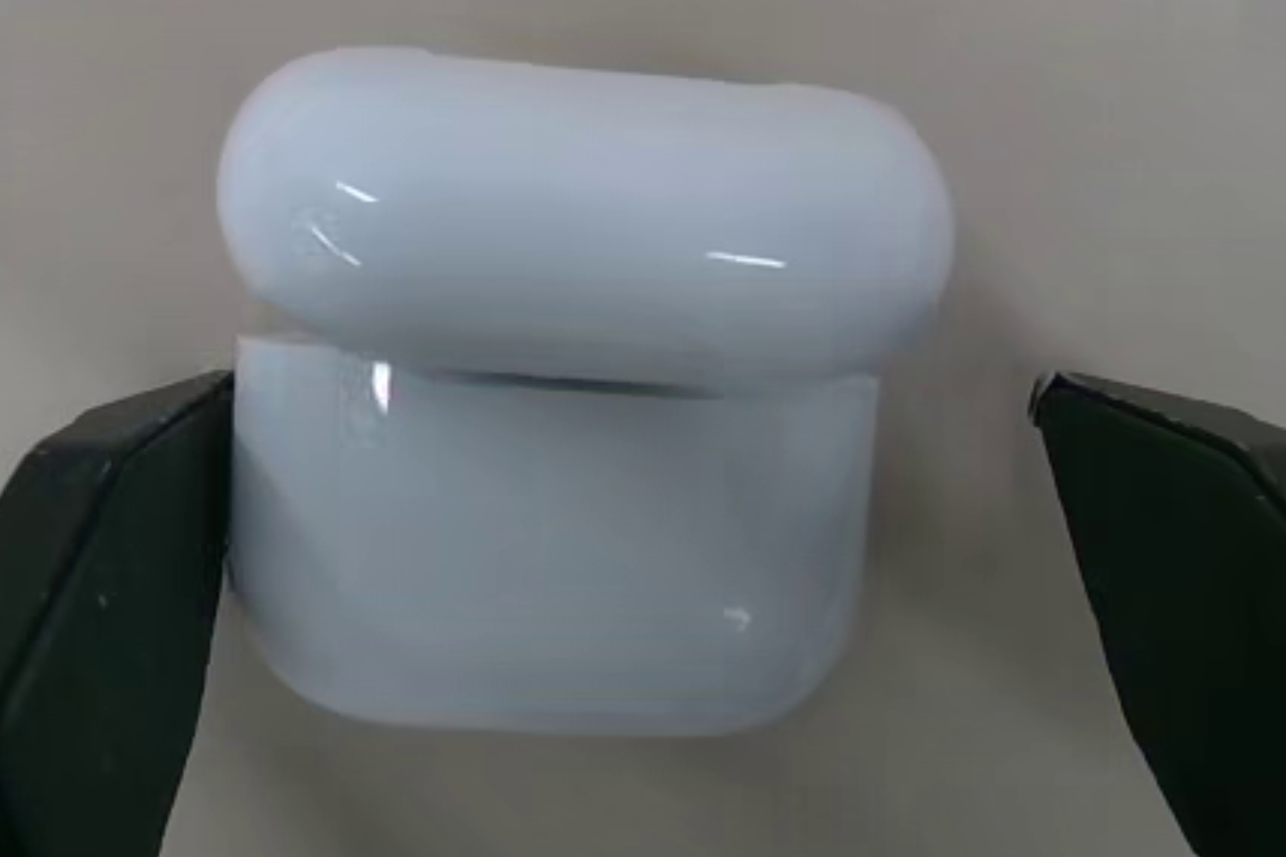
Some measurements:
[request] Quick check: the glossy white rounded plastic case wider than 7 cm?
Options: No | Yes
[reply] No
